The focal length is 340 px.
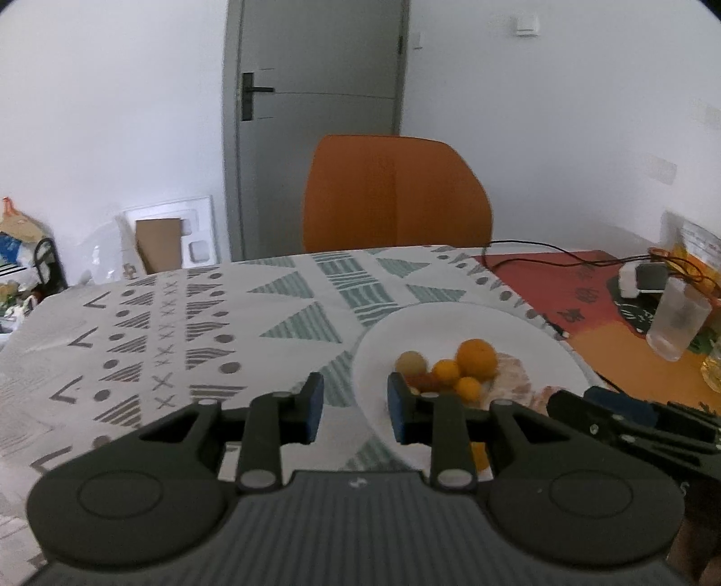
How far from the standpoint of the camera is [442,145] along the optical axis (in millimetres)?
779

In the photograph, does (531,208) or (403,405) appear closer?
(403,405)

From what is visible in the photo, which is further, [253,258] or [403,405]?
[253,258]

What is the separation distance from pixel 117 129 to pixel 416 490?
5.734ft

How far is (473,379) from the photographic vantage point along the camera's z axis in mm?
259

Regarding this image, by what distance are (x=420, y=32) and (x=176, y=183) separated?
1.39 metres

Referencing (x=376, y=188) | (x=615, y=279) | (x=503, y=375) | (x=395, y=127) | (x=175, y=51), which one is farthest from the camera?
(x=395, y=127)

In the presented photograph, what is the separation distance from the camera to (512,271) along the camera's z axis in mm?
511

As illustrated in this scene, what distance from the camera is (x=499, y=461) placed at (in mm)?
75

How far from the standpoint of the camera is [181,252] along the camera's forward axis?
1478mm

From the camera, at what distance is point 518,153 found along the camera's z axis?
932 mm

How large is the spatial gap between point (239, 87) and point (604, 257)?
153.6cm

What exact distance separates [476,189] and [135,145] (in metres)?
1.46

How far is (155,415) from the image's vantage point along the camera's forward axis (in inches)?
8.95

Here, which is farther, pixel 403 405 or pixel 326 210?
pixel 326 210

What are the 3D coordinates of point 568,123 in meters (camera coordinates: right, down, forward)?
(0.600, -0.507, 0.714)

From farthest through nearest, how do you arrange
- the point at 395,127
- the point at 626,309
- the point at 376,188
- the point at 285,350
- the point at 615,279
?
the point at 395,127
the point at 376,188
the point at 615,279
the point at 626,309
the point at 285,350

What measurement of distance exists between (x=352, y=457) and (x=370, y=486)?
0.18 metres

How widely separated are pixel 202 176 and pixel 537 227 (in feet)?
4.69

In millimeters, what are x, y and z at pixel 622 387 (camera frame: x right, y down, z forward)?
(303, 99, 287)

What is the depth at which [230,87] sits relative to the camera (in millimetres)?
1213

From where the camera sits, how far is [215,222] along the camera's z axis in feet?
5.01

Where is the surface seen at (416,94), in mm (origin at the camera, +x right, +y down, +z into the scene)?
(284, -1013, 1398)
